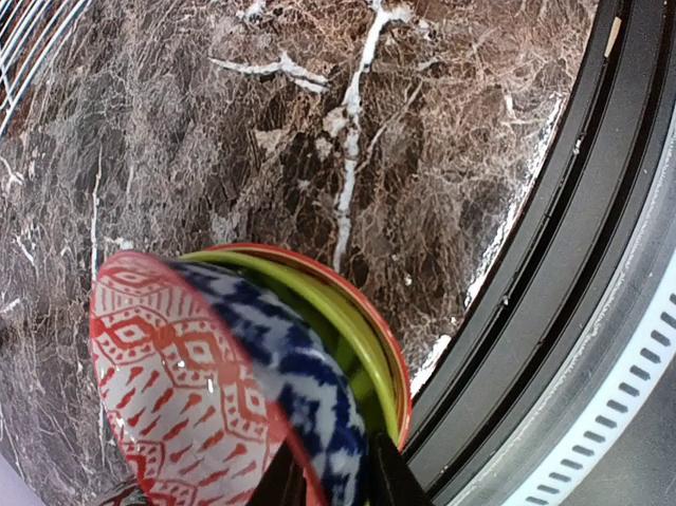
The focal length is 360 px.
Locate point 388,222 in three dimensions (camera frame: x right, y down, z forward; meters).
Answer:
(0.023, -0.014, 0.166)

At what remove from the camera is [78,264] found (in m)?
0.22

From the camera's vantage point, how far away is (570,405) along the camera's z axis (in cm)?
15.3

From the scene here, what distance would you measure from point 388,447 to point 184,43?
0.727 ft

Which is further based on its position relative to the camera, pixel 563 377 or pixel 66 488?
pixel 66 488

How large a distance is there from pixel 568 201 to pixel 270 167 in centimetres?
14.5

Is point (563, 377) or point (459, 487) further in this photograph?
point (459, 487)

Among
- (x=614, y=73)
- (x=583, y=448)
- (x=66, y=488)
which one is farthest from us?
(x=66, y=488)

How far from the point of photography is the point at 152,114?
0.19 meters

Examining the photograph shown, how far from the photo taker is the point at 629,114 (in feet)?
0.43

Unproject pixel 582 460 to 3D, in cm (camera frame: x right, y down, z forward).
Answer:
(14.3, 12.0, 15.4)

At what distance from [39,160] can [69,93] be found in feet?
0.20

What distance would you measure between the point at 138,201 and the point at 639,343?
296mm

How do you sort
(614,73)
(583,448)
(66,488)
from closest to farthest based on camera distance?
(614,73) → (583,448) → (66,488)

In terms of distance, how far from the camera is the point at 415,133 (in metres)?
0.16

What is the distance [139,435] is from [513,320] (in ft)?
0.56

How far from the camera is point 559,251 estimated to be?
149mm

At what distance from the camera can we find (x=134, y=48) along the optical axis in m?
0.18

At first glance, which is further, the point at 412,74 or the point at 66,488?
the point at 66,488

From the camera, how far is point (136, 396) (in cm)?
11.8

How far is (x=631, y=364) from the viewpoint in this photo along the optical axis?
0.14 meters

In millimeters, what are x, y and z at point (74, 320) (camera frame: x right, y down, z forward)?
(-203, 52, 225)

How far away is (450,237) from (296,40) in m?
0.12
